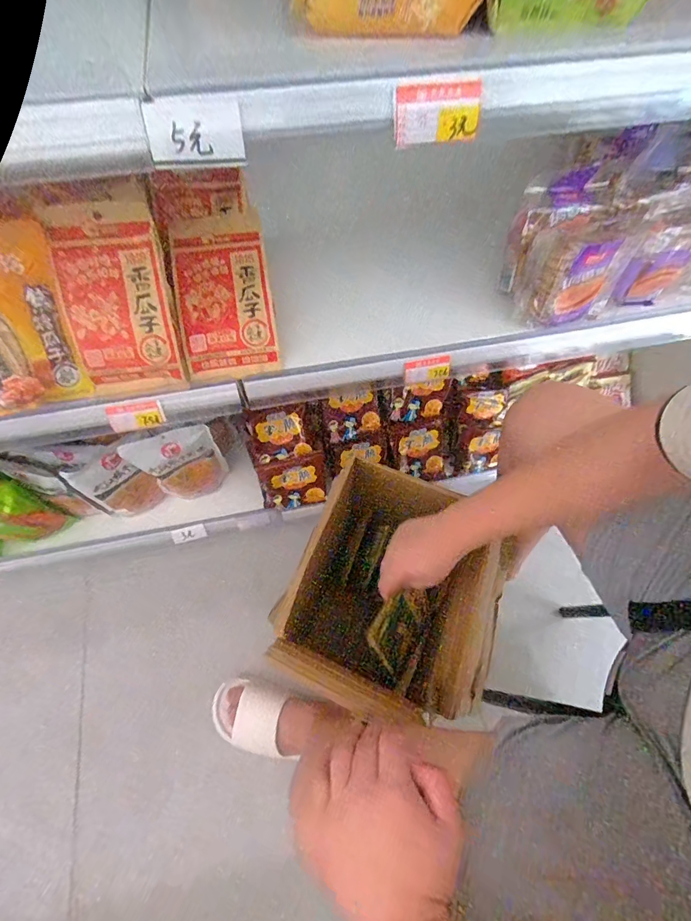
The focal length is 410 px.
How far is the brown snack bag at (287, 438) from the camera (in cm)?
85.7
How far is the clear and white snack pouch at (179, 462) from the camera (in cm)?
83.8
